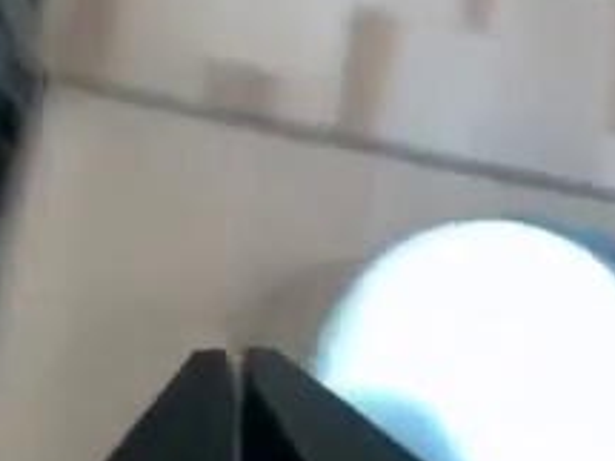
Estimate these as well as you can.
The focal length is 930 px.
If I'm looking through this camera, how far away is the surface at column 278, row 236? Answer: 24.1 cm.
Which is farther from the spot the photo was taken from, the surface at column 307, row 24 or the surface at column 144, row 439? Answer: The surface at column 307, row 24.
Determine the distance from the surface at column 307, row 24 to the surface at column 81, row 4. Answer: 7.1 cm.
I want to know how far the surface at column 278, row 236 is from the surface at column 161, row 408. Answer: 15.7 cm.
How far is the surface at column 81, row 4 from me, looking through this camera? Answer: 28.2 cm.
